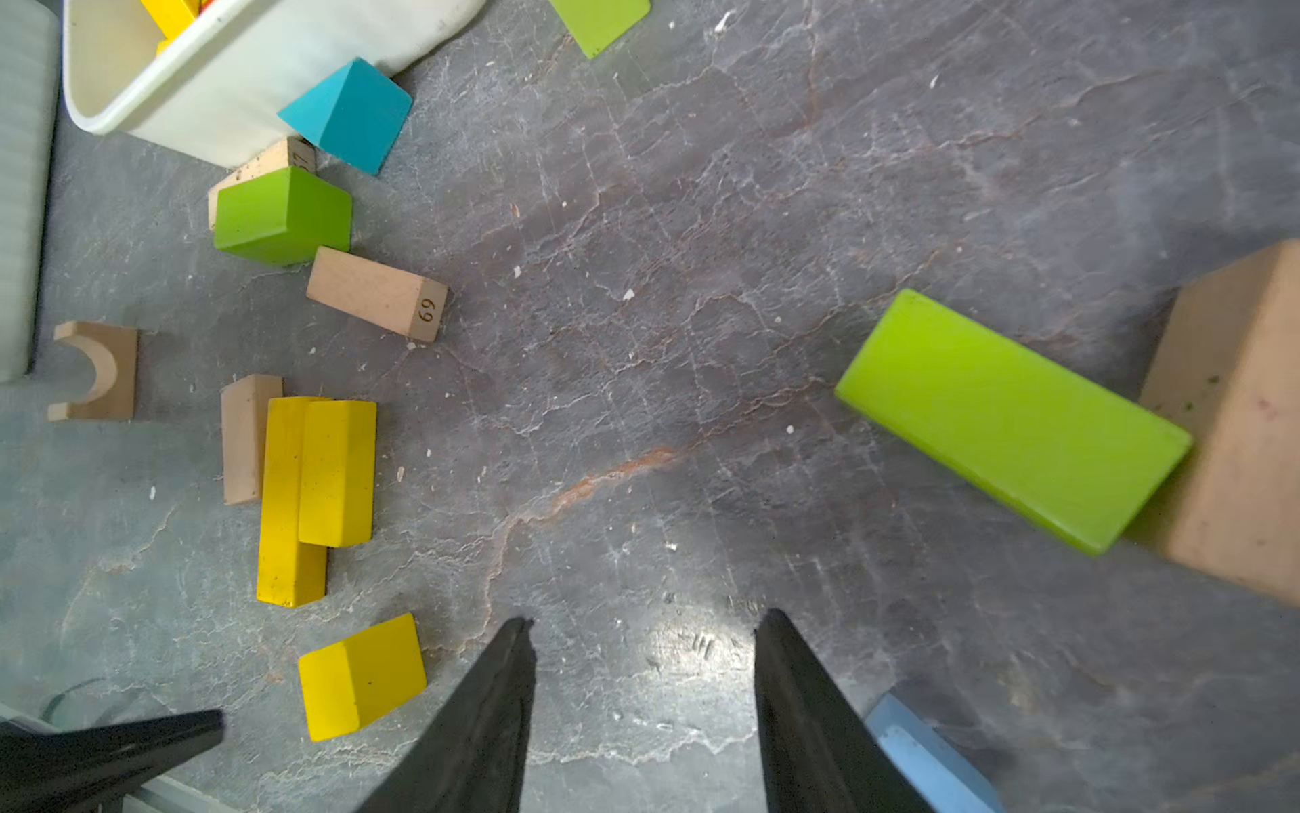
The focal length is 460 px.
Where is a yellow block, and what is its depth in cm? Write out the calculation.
Position in the image: (363, 675)
Opposite edges: (345, 639), (378, 718)
Size in pixels = sqrt((378 - 345)**2 + (718 - 639)**2) = 86 px
True size ~ 3.1 cm
Depth = focal length * true size / size in pixels = 460 * 3.1 / 86 = 16.6 cm
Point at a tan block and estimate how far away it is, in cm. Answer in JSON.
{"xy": [390, 297], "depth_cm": 19.8}
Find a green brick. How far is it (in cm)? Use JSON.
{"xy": [1040, 435], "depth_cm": 9.6}
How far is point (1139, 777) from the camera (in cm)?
10.8
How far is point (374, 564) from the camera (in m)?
0.21
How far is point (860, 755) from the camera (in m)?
0.06
